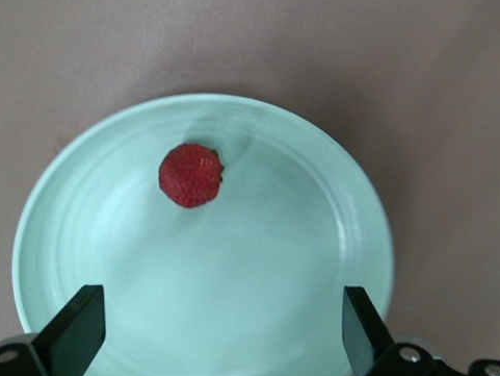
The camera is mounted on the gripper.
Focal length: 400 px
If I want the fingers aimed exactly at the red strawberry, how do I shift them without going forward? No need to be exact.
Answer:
20 mm left and 45 mm up
